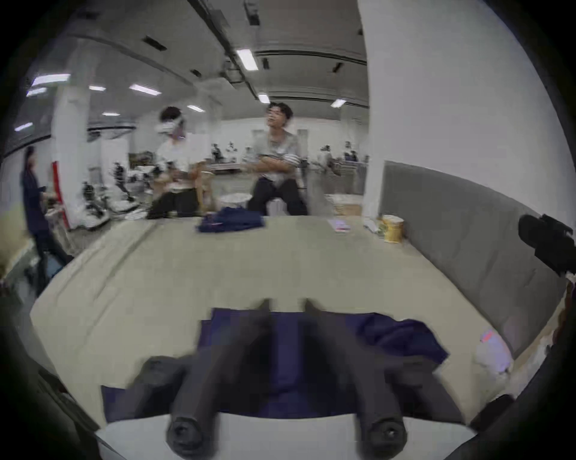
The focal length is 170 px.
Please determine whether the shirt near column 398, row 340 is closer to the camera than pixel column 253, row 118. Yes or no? yes
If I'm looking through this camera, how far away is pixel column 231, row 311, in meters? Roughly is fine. 0.37m
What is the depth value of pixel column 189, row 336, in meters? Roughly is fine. 0.31m
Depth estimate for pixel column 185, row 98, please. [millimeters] 6036mm
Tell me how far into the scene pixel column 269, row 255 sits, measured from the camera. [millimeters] 633mm
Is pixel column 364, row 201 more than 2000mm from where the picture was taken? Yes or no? no
